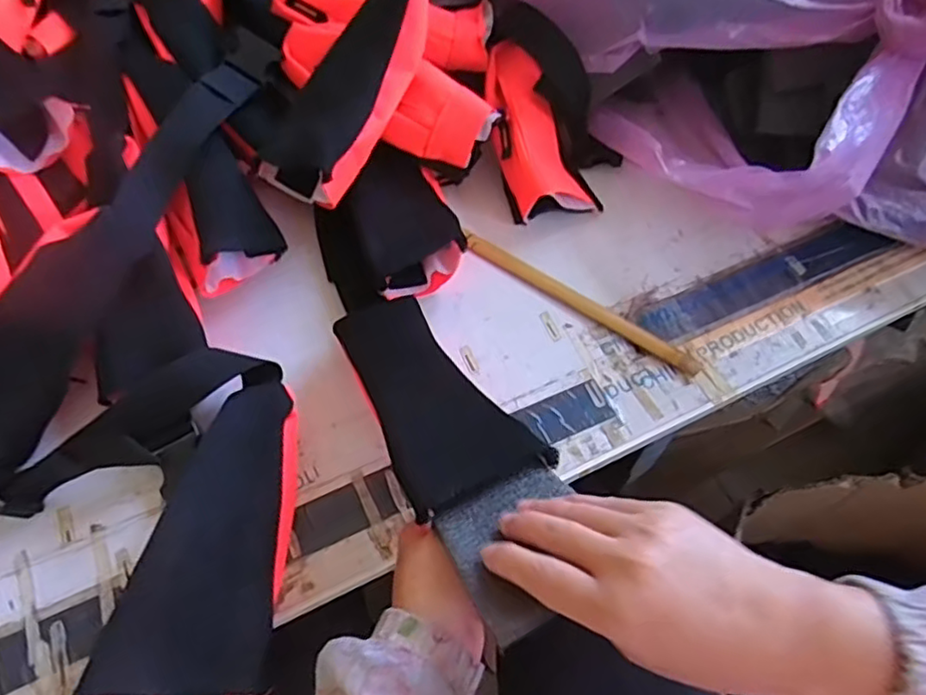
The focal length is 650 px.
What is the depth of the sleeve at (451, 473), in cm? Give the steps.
Opposite edges: (355, 310), (554, 616)
Actual size ≈ 25.3 cm
Size in the image = √((554 − 355)² + (616 − 310)²) = 365 px
Depth = focal length × actual size / size in the image = 650 × 25.3 / 365 = 45.1 cm
